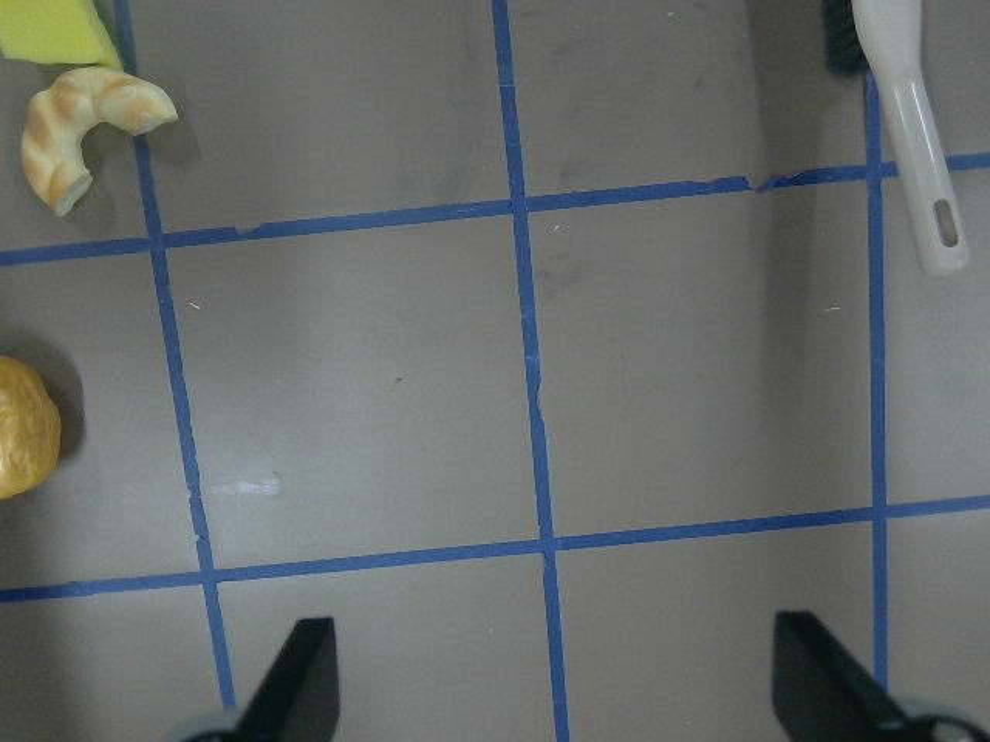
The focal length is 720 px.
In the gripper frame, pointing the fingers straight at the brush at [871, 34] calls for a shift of 20.4 cm to the right and 23.0 cm up.
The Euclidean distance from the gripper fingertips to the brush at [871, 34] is 41.2 cm.
